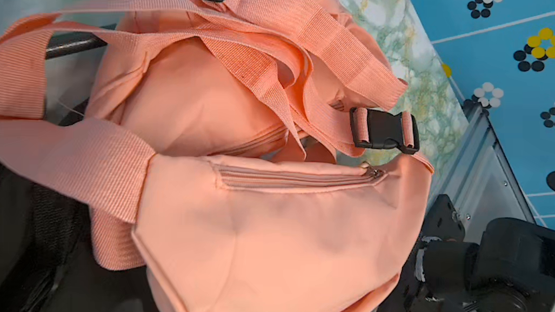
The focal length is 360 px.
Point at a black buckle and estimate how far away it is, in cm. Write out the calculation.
Position in the image: (385, 130)
Opposite edges: (350, 126), (419, 134)
Size in the image = √((419 − 350)² + (134 − 126)²) = 69 px
Physical size ≈ 6.2 cm
Depth = focal length × physical size ÷ size in the image = 360 × 6.2 ÷ 69 = 32.3 cm
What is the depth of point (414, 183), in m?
0.302
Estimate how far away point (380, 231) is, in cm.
27.0
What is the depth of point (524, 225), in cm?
36.7
